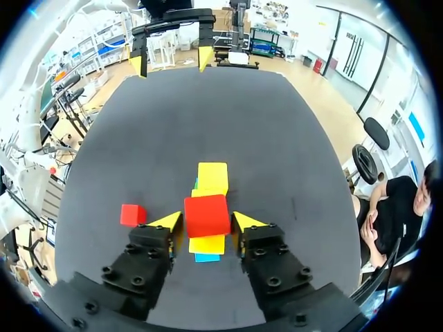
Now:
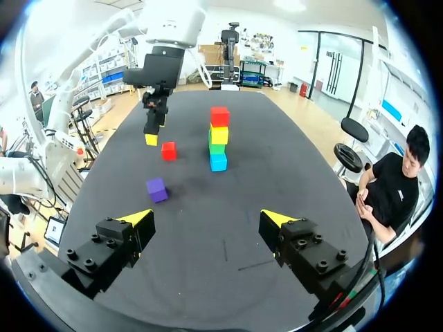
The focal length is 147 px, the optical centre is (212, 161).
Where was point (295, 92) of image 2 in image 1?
[309, 66]
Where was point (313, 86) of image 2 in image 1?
[329, 64]
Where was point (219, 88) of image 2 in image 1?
[226, 55]
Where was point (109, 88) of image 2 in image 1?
[106, 59]
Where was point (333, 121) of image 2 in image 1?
[348, 105]
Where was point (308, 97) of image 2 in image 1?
[322, 74]
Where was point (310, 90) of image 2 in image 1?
[325, 67]
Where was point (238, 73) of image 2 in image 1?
[248, 41]
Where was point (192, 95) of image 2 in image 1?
[183, 75]
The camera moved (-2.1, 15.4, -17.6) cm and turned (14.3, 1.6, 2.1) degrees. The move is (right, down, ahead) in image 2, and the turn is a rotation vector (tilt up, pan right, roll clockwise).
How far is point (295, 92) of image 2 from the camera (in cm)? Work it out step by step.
Same point in image 1: (309, 66)
Lens distortion: too large to triangulate
Depth by eye ≈ 365.9 cm
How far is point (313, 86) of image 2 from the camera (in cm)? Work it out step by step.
Same point in image 1: (329, 64)
Lens distortion: too large to triangulate
Depth by eye ≈ 325.2 cm
